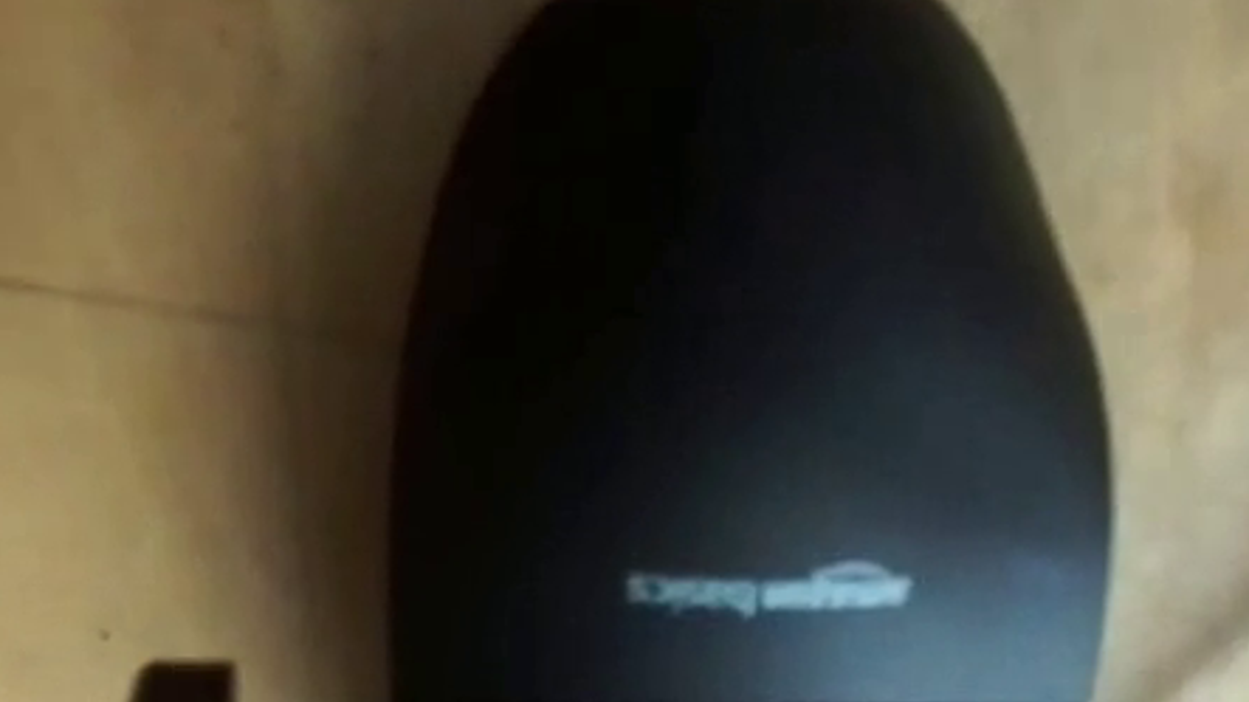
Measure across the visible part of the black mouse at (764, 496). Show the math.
Actual size ≈ 5.8 cm
Edge pixels: (393, 496), (1109, 496)
Size in the image = 1109 - 393 = 716 px
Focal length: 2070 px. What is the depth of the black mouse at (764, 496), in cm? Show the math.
Depth = focal length * actual size / size in the image = 2070 * 5.8 / 716 = 16.8 cm
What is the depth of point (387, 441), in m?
0.195
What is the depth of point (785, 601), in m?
0.163
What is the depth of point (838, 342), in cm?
16.0
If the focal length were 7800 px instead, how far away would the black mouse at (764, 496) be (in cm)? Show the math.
Depth = focal length * actual size / size in the image = 7800 * 5.8 / 716 = 63.2 cm
